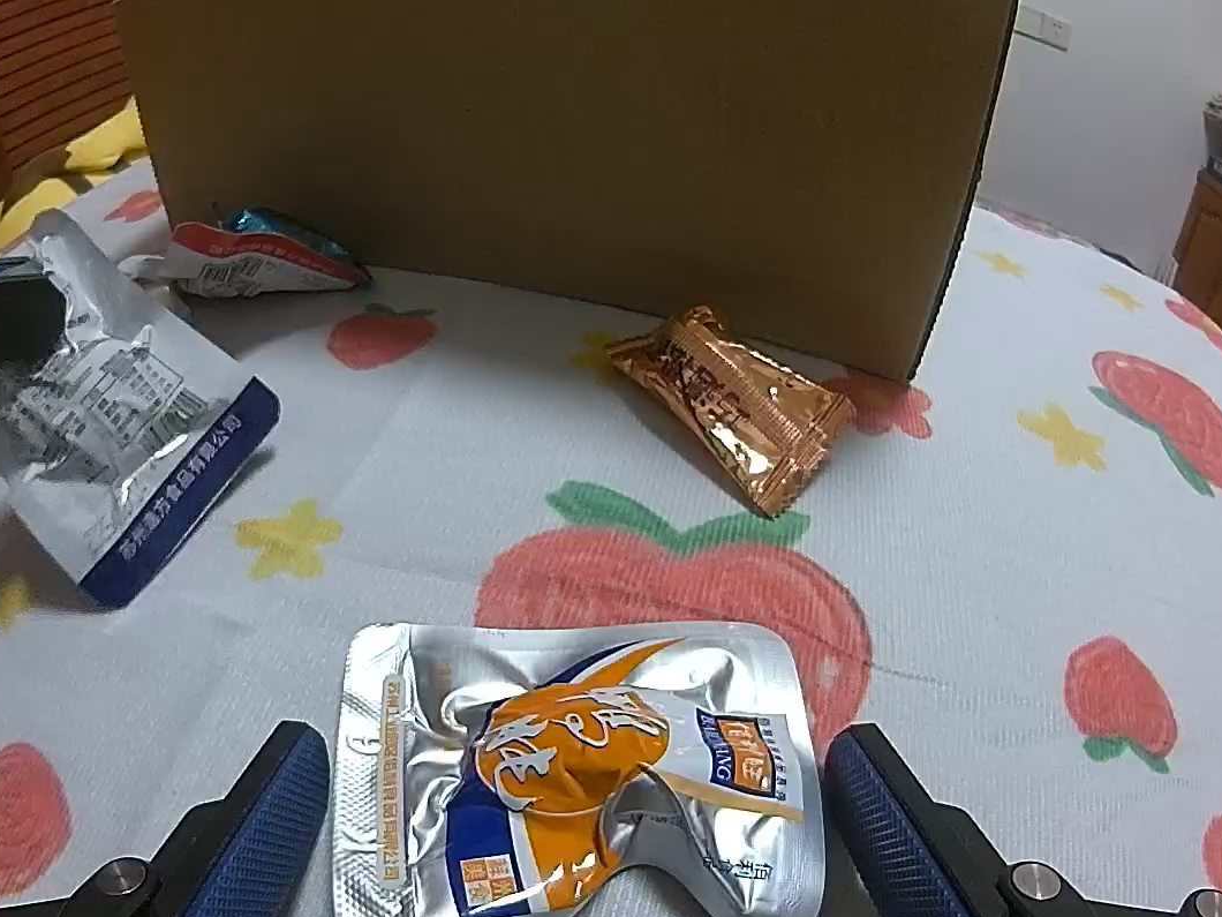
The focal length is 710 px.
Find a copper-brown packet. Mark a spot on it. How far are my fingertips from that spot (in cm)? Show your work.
Where the fingertips would meet: at (579, 738), depth: about 12.9 cm
Copper-brown packet: at (731, 399), depth: about 16.3 cm
Ahead = object depth - fingertip depth = 16.3 - 12.9 = 3.4 cm
Right of the fingertips: about 3.6 cm
Down from the fingertips: about -7.0 cm
Total distance = sqrt(ahead^2 + right^2 + down^2) = sqrt(3.4^2 + 3.6^2 + (-7.0)^2) = 8.6 cm
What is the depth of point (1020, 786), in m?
0.111
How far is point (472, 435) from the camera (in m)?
0.174
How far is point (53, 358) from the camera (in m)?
0.125
